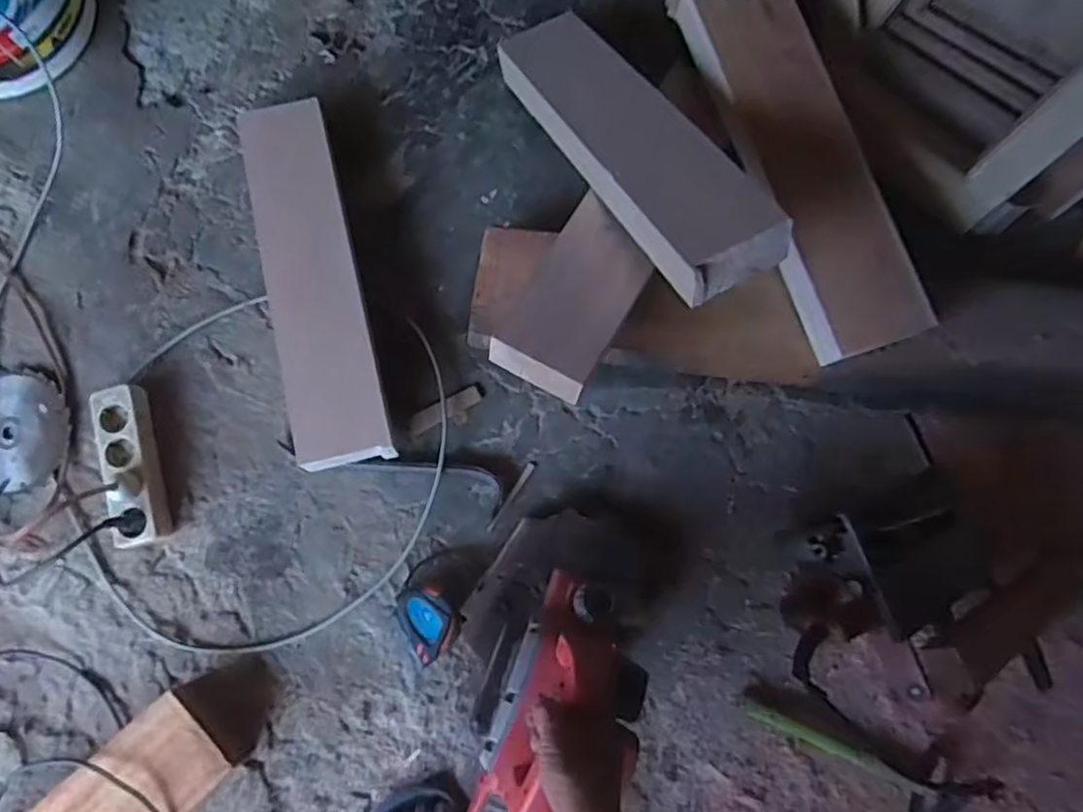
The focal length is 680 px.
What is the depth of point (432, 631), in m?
0.786
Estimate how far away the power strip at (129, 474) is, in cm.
86.0
